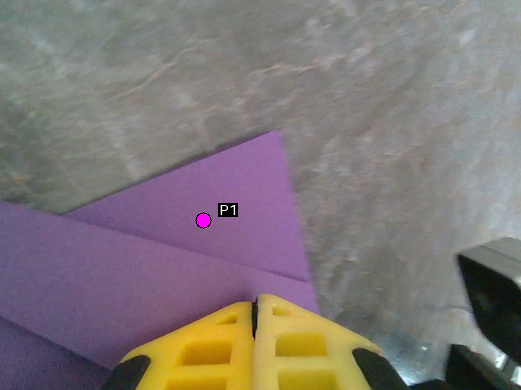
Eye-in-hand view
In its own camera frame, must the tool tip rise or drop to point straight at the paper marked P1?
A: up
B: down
A
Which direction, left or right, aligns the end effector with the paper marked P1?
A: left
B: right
A
